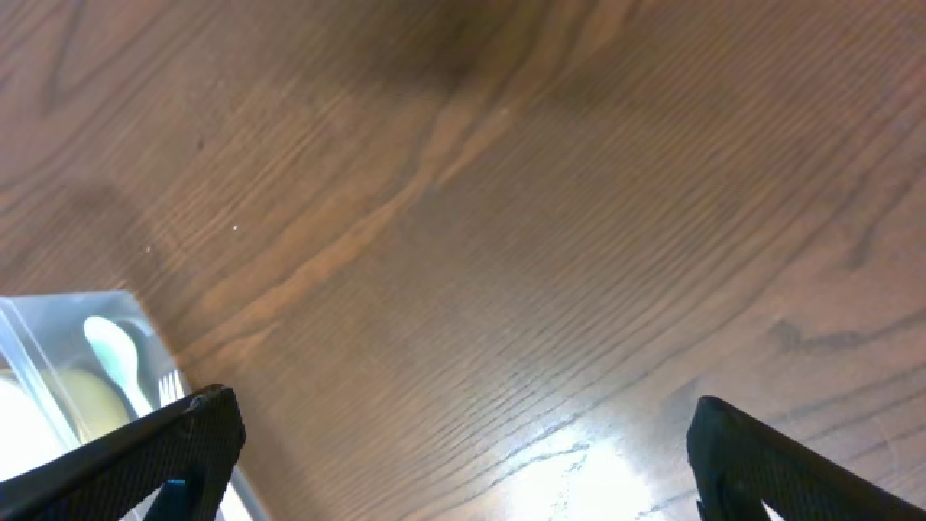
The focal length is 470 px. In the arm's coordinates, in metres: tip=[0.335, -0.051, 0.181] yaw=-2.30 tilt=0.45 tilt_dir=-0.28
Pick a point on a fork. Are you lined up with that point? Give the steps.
Fork: pixel (171, 385)
Where the gripper would land: (526, 308)
Error right in the picture ≈ -0.255 m
Error up in the picture ≈ -0.064 m
Picture right, in the arm's axes = (cos(yaw), sin(yaw)) = (cos(-2.30), sin(-2.30)) = (-0.666, -0.746)
Picture up, in the arm's axes = (-sin(yaw), cos(yaw)) = (0.746, -0.666)
Move = error right × picture right + error up × picture up = -0.255 × (-0.666, -0.746) + (-0.064) × (0.746, -0.666) = (0.122, 0.233) m
New position = tip + move = (0.335, -0.051) + (0.122, 0.233) = (0.457, 0.182) m
Distance to move = √(0.122² + 0.233²) = 0.263 m
Lined up (within 0.02 m)? 0.263 ≥ 0.02, so no
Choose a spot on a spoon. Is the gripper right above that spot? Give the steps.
Spoon: pixel (107, 337)
Where the gripper would land: (526, 308)
Error right in the picture ≈ -0.284 m
Error up in the picture ≈ -0.026 m
Picture right, in the arm's axes = (cos(yaw), sin(yaw)) = (cos(-2.30), sin(-2.30)) = (-0.666, -0.746)
Picture up, in the arm's axes = (-sin(yaw), cos(yaw)) = (0.746, -0.666)
Move = error right × picture right + error up × picture up = -0.284 × (-0.666, -0.746) + (-0.026) × (0.746, -0.666) = (0.170, 0.229) m
New position = tip + move = (0.335, -0.051) + (0.170, 0.229) = (0.505, 0.178) m
Distance to move = √(0.170² + 0.229²) = 0.285 m
Lined up (within 0.02 m)? 0.285 ≥ 0.02, so no
